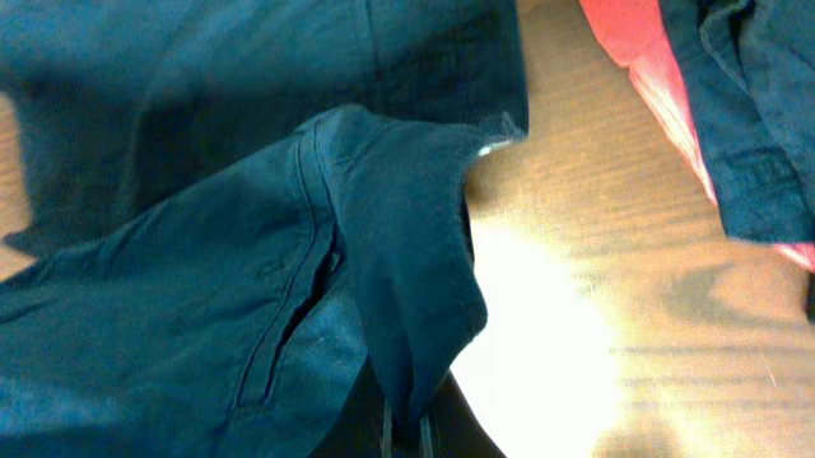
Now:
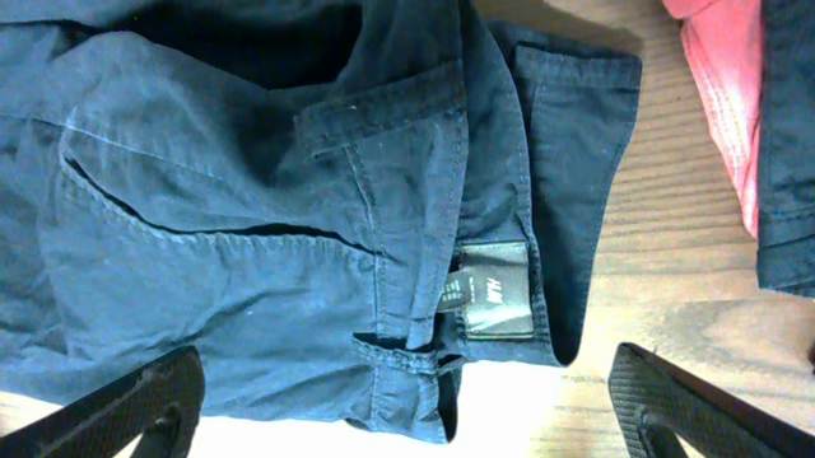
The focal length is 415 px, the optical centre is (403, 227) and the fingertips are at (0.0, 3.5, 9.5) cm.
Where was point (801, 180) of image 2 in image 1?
[730, 154]
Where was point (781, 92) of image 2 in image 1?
[695, 99]
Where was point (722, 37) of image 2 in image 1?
[653, 73]
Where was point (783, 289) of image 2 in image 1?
[747, 237]
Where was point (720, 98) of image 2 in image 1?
[664, 111]
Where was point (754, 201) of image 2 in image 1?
[707, 176]
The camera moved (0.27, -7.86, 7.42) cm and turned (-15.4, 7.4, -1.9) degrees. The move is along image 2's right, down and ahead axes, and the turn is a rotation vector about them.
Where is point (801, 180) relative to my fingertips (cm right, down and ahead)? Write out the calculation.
Match in image 1: (730, 154)
Lens distortion: small
With the camera's turn undone = (730, 154) rotated by (15.4, -7.4, 1.9) degrees = (676, 53)
Disparity in y = 53 - 180 = -127 px
Pixels from centre = 53 - 227 = -174 px
Depth = (focal length * move down - pixels from centre * move ahead) / disparity = (415 * (-7.86) - (-174) * 7.42) / (-127) = (-3261.9 - (-1291.08)) / (-127) = -1970.82 / (-127) = 15.5 cm
Right of the camera ~ 15.1 cm
Down from the camera ~ -1.8 cm
Offset = (right, down, depth) - fingertips = (15.1, -1.8, 15.5) - (0.0, 3.5, 9.5) = (15.1, -5.3, 6.0) cm
Between the fingers? no
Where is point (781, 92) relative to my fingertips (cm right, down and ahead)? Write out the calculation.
Match in image 1: (695, 99)
Lens distortion: small
With the camera's turn undone = (695, 99) rotated by (15.4, -7.4, 1.9) degrees = (656, -10)
Disparity in x = 656 - 781 = -125 px
Pixels from centre = 656 - 403 = 253 px
Depth = (focal length * move right - pixels from centre * move ahead) / disparity = (415 * 0.27 - 253 * 7.42) / (-125) = (112.05 - 1877.26) / (-125) = -1765.21 / (-125) = 14.1 cm
Right of the camera ~ 13.0 cm
Down from the camera ~ -4.7 cm
Offset = (right, down, depth) - fingertips = (13.0, -4.7, 14.1) - (0.0, 3.5, 9.5) = (13.0, -8.2, 4.6) cm
Between the fingers? no
